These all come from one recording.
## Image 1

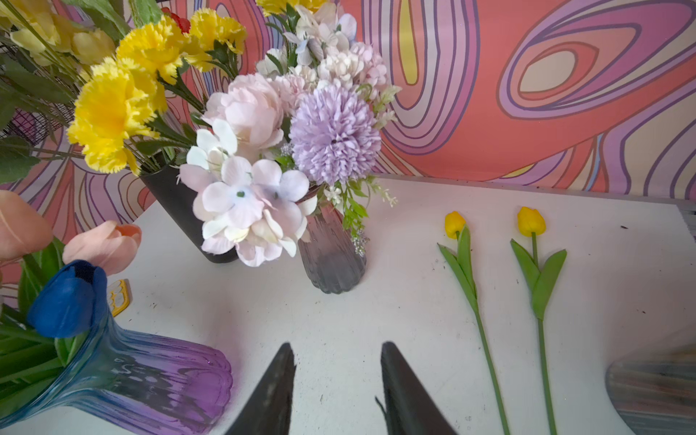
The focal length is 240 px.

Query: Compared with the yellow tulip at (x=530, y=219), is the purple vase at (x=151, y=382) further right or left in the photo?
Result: Left.
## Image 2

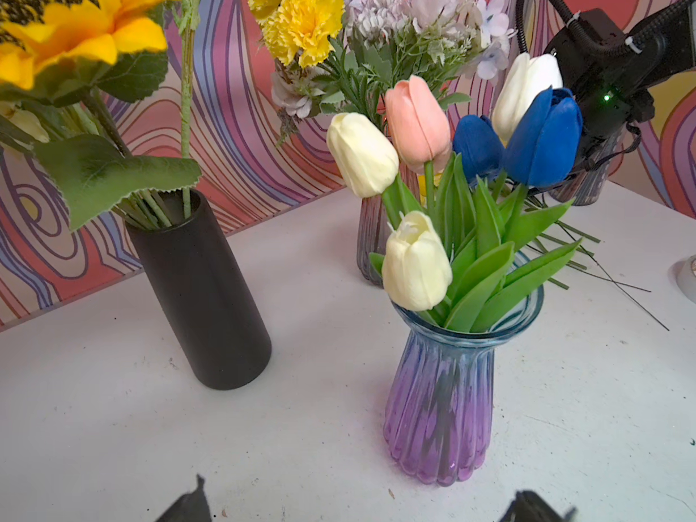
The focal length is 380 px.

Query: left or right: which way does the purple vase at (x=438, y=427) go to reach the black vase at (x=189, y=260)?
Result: Left.
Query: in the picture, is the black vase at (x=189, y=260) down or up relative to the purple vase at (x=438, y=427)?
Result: Up.
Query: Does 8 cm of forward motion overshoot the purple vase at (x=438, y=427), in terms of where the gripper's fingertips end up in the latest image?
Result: No.
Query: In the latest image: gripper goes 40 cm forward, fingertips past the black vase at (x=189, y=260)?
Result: Yes.
